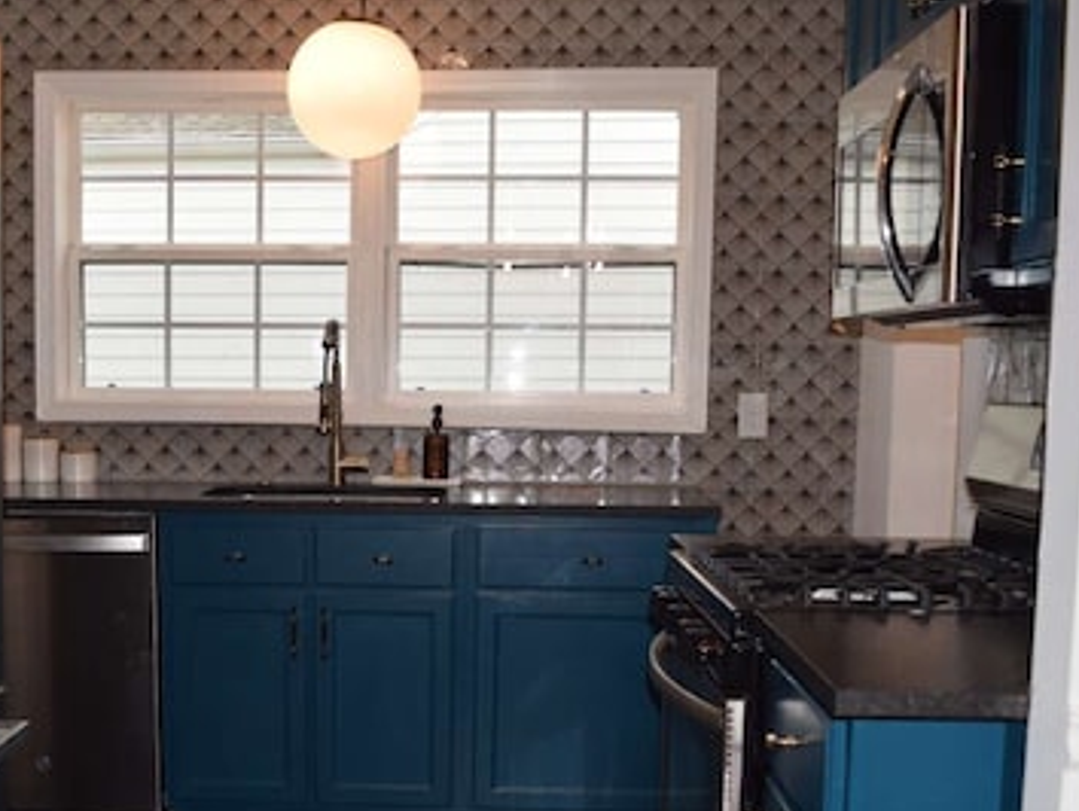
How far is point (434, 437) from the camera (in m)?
4.363
